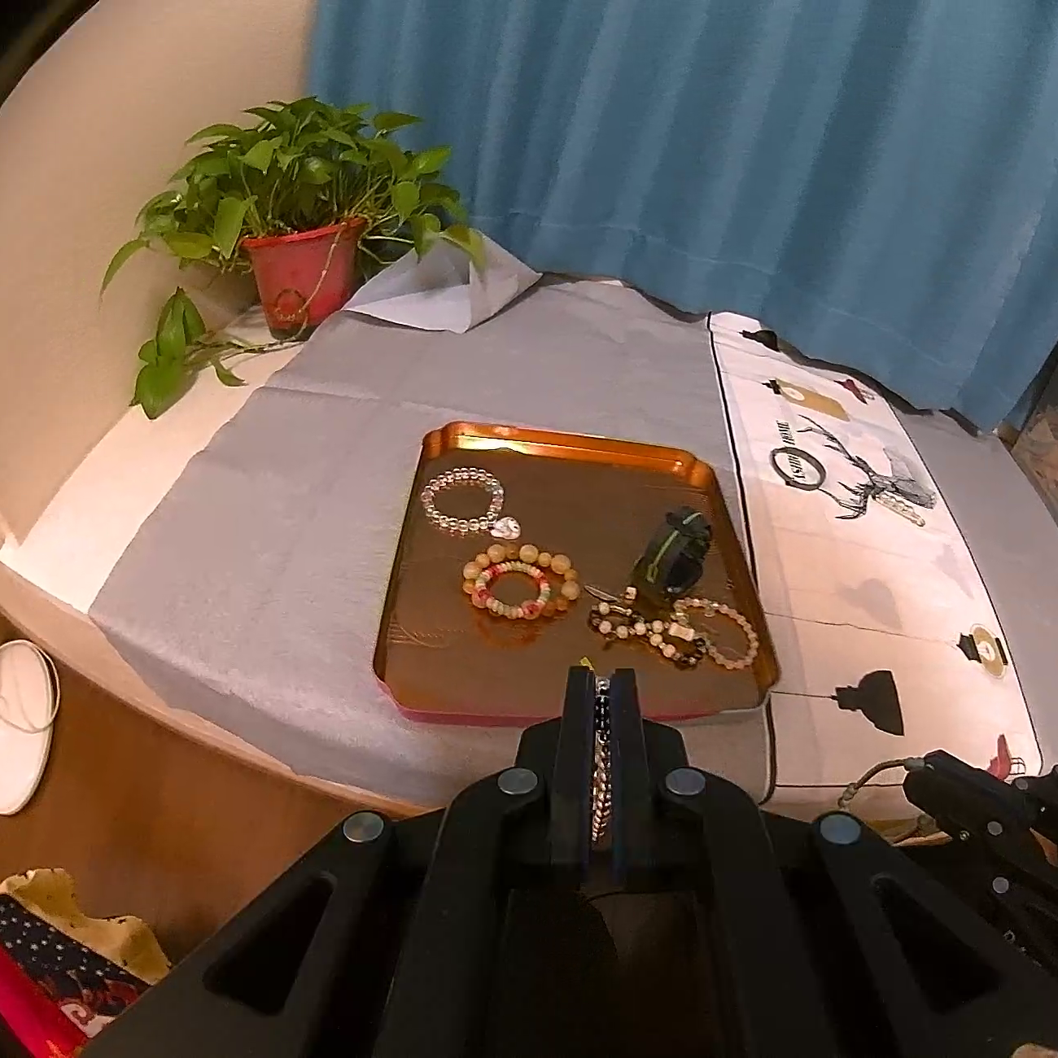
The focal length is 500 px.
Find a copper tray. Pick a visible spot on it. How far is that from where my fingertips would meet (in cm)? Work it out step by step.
Where the fingertips would meet: at (603, 683), depth ≈ 13.1 cm
Copper tray: at (591, 501), depth ≈ 40.0 cm
Forward = object depth - fingertip depth = 40.0 - 13.1 = 26.9 cm
Right of the fingertips ≈ -1.0 cm
Down from the fingertips ≈ -7.5 cm
Distance = √(forward² + right² + down²) = √(26.9² + (-1.0)² + (-7.5)²) = 27.9 cm
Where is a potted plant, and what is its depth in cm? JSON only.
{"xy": [306, 200], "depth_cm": 37.2}
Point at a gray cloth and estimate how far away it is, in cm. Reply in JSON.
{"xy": [242, 601], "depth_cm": 27.3}
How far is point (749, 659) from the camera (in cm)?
32.4
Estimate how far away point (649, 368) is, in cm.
57.4
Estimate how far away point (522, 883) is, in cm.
6.5
